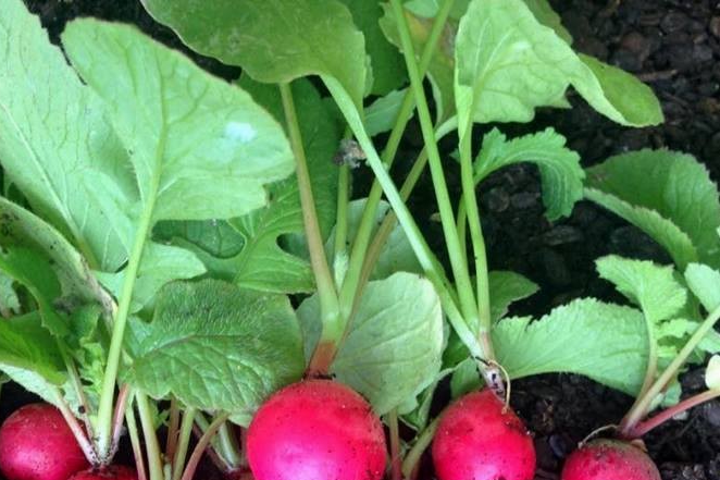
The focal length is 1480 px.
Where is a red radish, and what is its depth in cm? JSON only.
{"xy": [318, 453], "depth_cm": 34.3}
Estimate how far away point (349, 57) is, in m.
0.355
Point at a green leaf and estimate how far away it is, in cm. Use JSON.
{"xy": [180, 125], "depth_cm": 31.9}
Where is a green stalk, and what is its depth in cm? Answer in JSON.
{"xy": [314, 245], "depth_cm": 36.8}
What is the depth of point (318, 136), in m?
0.386
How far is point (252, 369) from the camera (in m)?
0.353
